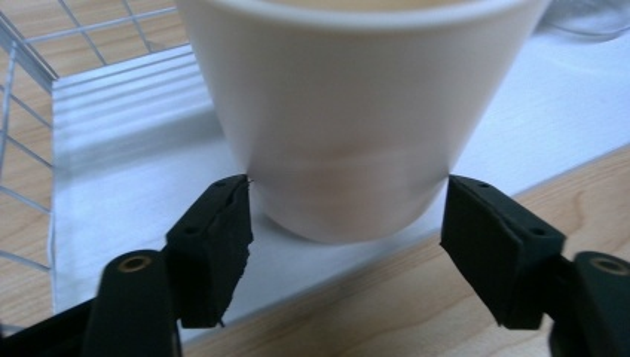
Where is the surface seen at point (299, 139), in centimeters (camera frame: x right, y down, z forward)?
(-0.4, -0.9, 7.6)

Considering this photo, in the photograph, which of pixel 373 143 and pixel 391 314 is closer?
pixel 373 143

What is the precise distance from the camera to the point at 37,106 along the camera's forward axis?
0.18 meters

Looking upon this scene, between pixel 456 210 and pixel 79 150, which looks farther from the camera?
pixel 79 150

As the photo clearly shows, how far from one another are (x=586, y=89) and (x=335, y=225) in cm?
15.2

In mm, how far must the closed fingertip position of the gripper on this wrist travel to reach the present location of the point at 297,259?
29

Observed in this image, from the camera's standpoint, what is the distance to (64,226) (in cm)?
12.9

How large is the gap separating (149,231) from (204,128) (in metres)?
0.05

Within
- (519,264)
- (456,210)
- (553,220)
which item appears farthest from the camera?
(553,220)

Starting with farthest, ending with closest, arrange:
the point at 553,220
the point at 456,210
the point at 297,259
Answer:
the point at 553,220 → the point at 297,259 → the point at 456,210

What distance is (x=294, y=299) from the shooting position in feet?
0.42

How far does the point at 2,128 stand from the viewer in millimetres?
126

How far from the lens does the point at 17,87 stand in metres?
0.19

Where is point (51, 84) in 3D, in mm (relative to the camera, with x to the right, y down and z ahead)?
(-144, -52, 174)

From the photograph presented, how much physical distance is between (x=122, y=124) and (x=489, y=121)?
176 mm

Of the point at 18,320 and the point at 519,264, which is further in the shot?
the point at 18,320

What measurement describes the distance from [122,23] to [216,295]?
0.22 m

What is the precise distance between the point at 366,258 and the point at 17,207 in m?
0.16

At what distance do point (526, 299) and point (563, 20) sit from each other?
18.6 centimetres

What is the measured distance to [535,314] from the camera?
2.71 inches

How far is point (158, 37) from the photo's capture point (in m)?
0.21

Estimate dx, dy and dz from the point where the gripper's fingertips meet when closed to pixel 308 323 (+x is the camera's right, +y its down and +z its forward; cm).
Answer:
(-1.2, 4.8, 1.0)

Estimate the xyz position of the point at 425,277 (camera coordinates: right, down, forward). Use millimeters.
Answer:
(45, 40, 132)

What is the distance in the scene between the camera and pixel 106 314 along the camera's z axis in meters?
0.05

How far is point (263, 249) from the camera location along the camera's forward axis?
0.12 m

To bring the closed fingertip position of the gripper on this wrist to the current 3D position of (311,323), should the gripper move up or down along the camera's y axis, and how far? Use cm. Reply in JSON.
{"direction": "down", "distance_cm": 4.8}

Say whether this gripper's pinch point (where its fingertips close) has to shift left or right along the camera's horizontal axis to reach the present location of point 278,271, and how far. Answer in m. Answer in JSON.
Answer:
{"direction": "left", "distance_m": 0.023}
